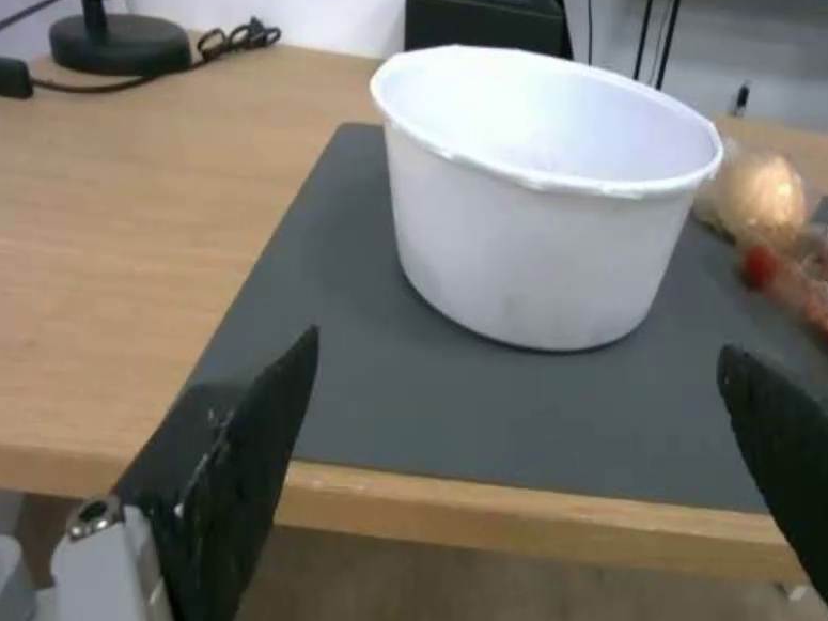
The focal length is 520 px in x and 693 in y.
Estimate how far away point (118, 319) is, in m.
0.308
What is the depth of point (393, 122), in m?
0.289
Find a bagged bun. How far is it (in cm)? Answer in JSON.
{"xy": [760, 193], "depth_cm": 44.7}
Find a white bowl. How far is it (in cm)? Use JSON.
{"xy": [545, 188], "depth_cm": 26.2}
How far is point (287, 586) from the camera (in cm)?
109.9
